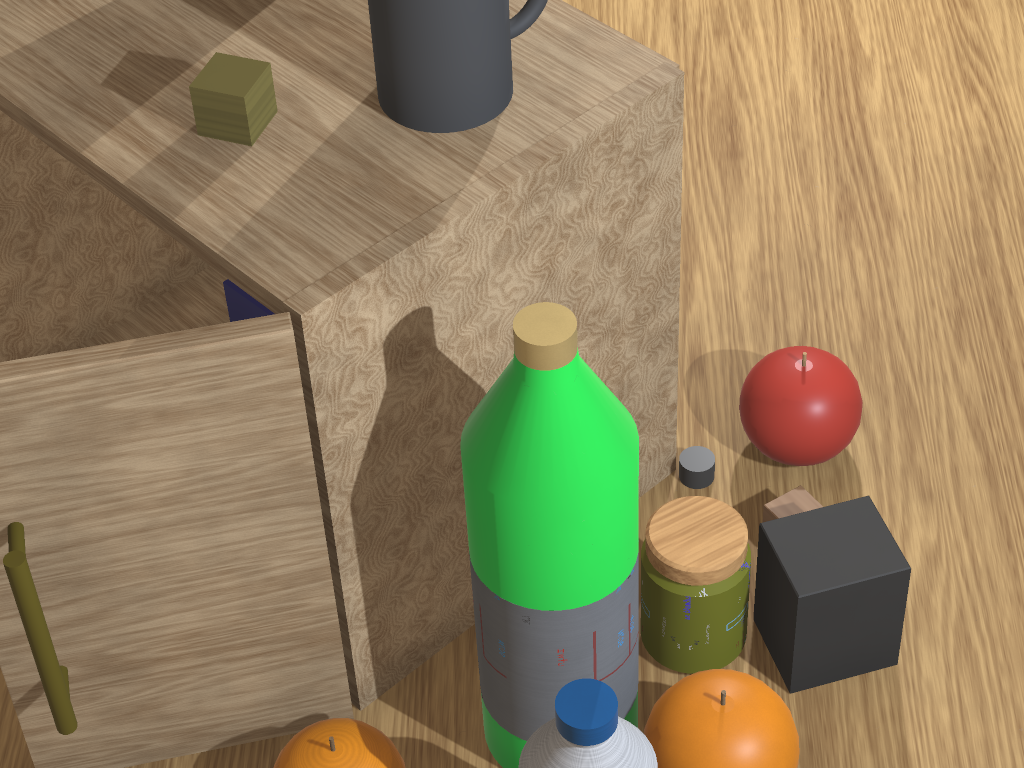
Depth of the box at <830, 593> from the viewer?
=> 113.9cm
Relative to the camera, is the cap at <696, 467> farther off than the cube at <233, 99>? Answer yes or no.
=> Yes
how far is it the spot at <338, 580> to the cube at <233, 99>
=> 26.3cm
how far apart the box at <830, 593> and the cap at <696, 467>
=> 18.4cm
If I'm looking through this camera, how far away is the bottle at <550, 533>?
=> 100.5cm
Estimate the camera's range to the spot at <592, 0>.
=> 170.3cm
